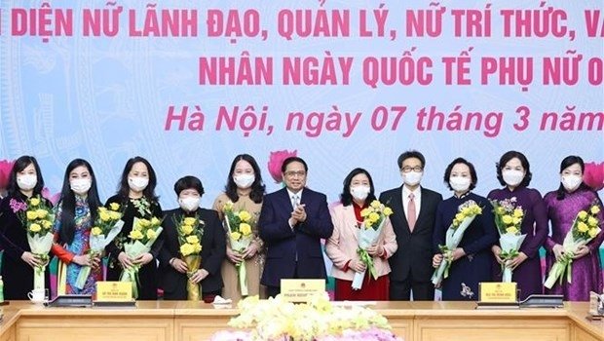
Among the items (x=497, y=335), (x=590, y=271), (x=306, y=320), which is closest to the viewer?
(x=306, y=320)

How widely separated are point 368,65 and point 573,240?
71.6 inches

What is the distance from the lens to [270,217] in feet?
22.7

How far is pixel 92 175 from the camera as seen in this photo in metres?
7.07

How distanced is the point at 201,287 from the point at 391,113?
1.85 metres

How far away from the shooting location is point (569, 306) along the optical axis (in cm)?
601

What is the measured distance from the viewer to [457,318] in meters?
5.88

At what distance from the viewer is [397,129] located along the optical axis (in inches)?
311

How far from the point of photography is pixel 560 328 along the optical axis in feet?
19.2

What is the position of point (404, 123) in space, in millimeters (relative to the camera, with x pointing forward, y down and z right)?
(7883, -307, 668)

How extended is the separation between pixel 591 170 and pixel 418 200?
1.16 m

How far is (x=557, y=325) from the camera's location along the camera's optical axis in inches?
231

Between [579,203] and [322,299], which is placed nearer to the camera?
[322,299]

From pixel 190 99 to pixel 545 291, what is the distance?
254cm

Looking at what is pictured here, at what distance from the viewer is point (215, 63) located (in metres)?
7.84

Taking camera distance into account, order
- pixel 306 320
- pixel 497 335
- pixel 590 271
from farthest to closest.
pixel 590 271, pixel 497 335, pixel 306 320

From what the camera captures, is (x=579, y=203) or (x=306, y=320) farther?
(x=579, y=203)

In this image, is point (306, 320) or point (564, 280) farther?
point (564, 280)

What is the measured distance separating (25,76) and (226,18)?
1343 mm

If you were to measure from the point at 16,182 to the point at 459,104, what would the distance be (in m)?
2.86

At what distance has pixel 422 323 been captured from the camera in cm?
587

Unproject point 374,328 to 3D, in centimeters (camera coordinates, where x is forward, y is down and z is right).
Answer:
(335, 44, 20)

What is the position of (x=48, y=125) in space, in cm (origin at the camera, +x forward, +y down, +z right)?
(780, -29, -163)
